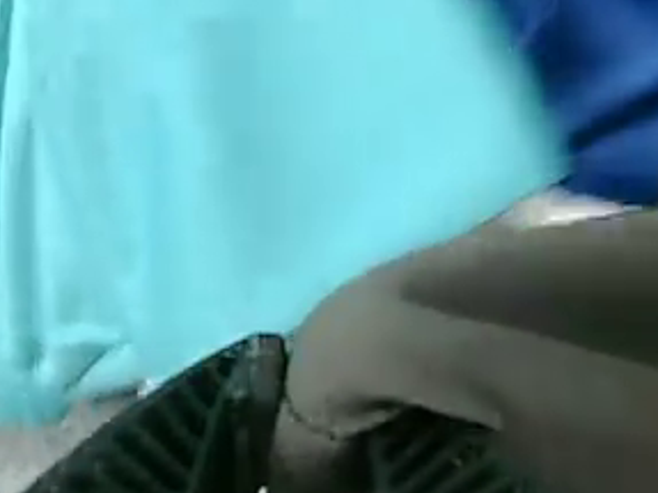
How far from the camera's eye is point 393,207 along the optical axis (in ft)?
0.527

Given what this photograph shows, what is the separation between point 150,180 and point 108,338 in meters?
0.031

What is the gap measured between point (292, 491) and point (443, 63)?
0.236 ft

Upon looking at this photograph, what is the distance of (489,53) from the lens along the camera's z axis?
16.0cm

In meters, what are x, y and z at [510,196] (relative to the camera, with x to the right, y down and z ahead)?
(0.027, -0.008, 0.157)

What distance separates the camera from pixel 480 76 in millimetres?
158

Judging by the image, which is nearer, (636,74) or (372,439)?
(372,439)

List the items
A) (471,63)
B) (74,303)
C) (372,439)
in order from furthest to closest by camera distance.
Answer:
(74,303), (471,63), (372,439)

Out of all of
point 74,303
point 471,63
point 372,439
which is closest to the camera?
point 372,439

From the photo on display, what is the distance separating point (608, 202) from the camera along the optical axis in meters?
0.197

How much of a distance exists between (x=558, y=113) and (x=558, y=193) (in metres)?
0.015

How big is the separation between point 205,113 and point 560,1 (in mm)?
69

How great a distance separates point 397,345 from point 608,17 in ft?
0.330

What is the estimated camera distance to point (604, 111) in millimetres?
189

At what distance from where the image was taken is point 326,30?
0.162 m

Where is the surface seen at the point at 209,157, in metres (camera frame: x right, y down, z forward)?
(-0.019, -0.014, 0.166)

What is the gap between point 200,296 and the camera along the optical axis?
0.170 metres

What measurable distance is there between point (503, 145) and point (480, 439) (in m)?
0.059

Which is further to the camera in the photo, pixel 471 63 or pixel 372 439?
pixel 471 63

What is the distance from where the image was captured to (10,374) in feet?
0.664

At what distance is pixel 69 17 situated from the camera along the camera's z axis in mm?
168

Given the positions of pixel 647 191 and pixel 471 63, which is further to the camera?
pixel 647 191

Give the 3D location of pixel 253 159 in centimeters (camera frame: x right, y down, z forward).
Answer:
(-1.2, -1.4, 16.5)
